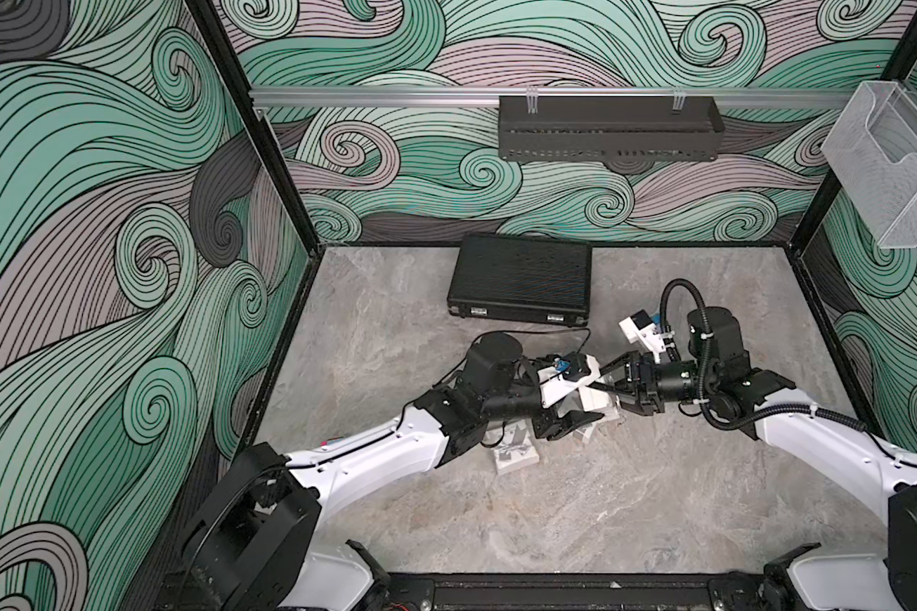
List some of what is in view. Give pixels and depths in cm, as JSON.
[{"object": "black ribbed hard case", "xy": [528, 277], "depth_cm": 116.7}, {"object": "black corner frame post", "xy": [308, 239], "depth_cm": 123.7}]
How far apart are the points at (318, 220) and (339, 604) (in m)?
0.86
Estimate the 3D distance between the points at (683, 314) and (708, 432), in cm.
27.2
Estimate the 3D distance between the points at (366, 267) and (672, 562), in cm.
86.6
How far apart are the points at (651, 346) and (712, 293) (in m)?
0.46
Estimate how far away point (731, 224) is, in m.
1.25
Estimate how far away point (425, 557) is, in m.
0.80
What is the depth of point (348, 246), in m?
1.26
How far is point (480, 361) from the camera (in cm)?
62.4
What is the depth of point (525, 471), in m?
0.88
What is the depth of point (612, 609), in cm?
75.9
